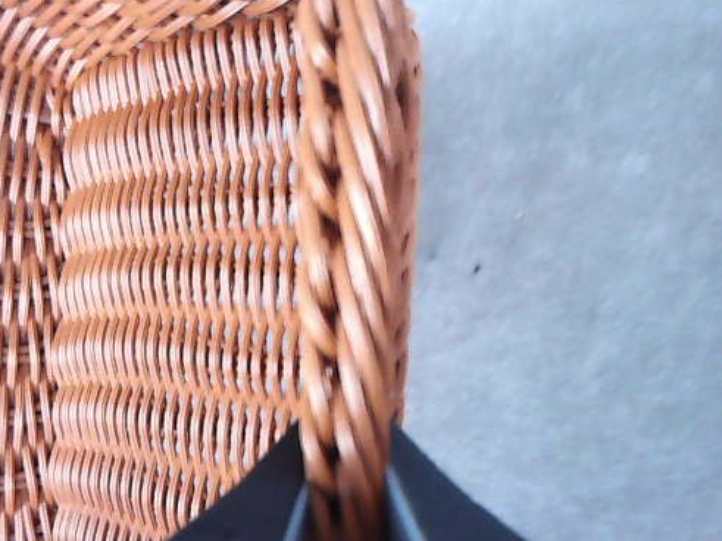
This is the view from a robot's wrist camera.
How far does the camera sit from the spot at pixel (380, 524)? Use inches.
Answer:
3.7
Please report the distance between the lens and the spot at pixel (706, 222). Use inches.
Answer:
11.4
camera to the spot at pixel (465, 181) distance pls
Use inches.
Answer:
13.3
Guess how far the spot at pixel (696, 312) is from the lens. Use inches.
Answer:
11.1
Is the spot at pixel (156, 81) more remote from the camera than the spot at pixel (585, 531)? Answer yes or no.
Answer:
no
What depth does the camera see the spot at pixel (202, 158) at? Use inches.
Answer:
8.2
